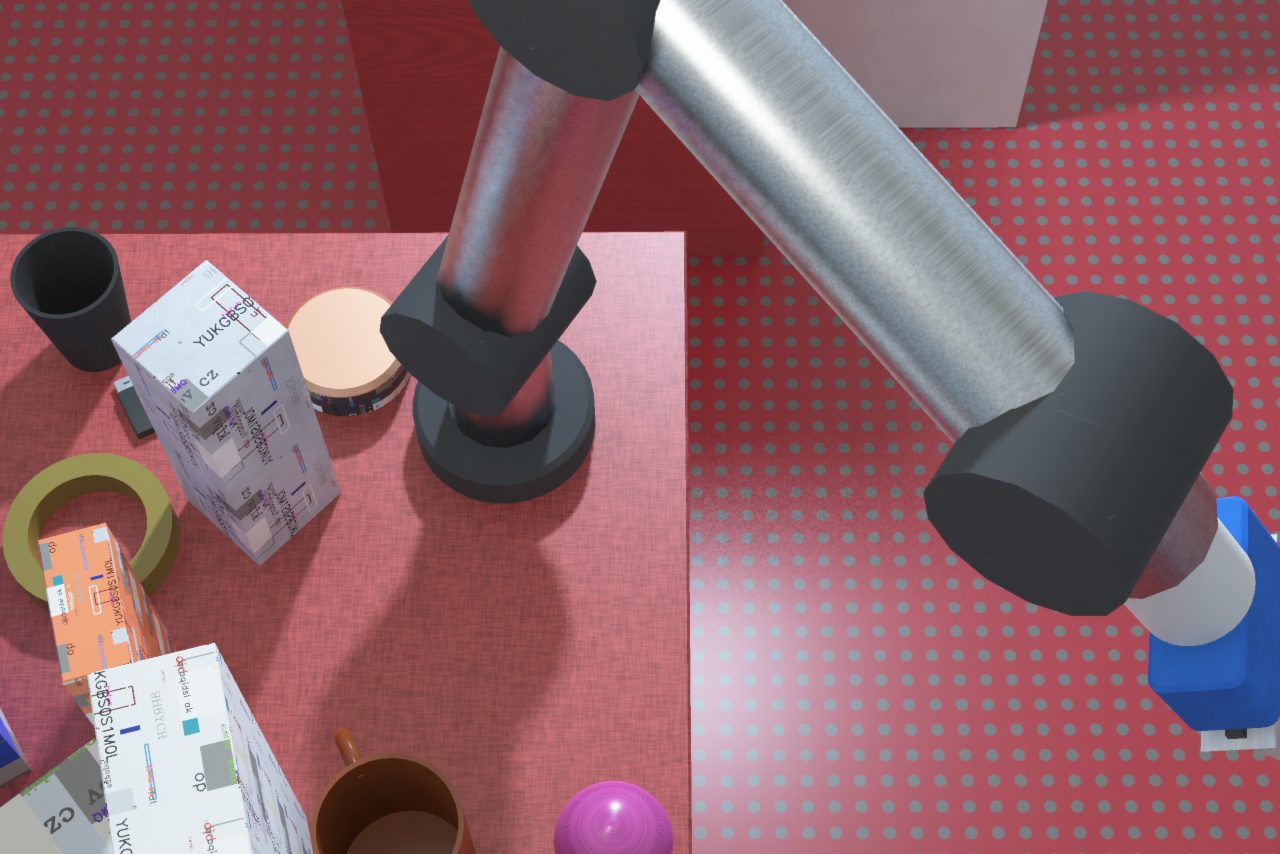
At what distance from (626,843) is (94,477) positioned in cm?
43.4

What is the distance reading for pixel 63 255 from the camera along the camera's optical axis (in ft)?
4.43

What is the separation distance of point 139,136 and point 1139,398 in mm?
1964

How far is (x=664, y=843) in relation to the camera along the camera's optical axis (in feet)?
3.85

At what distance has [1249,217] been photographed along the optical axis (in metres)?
2.47

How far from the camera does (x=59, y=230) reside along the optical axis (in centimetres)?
133.2

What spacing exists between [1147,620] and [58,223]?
6.117 ft

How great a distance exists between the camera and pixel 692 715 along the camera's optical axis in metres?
2.18

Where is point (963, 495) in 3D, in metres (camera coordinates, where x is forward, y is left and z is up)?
(0.812, -0.129, -0.027)

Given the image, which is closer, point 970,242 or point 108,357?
point 970,242

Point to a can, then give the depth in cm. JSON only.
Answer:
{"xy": [345, 351], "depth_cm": 134.8}

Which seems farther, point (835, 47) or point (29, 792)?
point (835, 47)

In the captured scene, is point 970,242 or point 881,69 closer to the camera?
point 970,242

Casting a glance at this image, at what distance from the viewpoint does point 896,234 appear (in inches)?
31.93

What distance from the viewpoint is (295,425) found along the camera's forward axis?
1.23m

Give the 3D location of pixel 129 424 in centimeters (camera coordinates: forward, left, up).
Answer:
(136.4, 34.1, 0.2)

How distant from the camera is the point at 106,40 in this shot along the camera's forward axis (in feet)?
8.60

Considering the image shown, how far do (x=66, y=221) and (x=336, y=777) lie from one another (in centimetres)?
151.7
